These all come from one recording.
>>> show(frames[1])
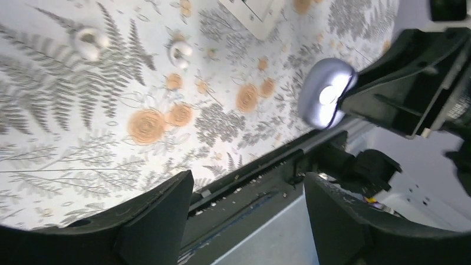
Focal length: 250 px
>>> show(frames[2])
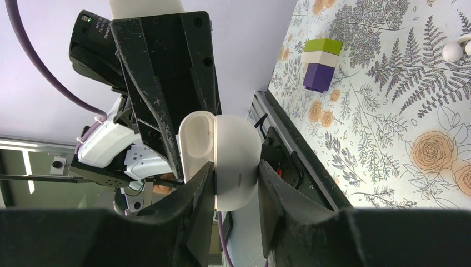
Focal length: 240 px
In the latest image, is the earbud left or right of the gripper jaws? Right.
